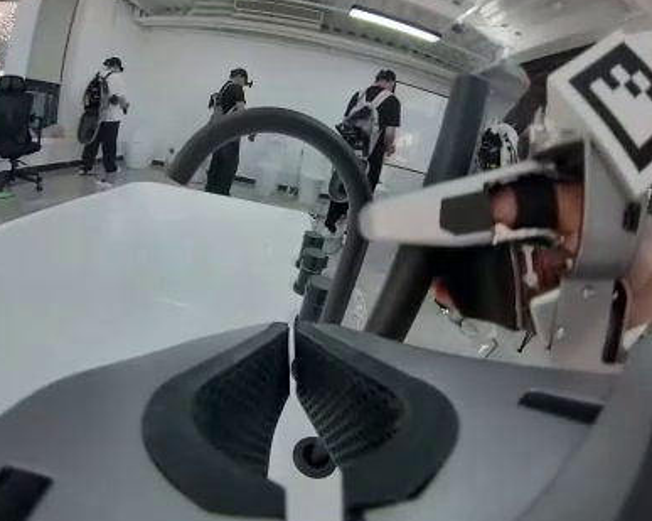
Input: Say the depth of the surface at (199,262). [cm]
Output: The camera is 89.7 centimeters from the surface at (199,262).
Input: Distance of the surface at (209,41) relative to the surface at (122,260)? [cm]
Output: Around 405.4 centimeters, point to point.
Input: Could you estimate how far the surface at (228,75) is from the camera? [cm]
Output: About 301.9 centimeters.
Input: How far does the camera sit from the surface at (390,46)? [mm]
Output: 3157 millimeters or so.
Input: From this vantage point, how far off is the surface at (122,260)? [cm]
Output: It's roughly 72.9 centimeters from the lens.
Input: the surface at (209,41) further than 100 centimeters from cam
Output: Yes
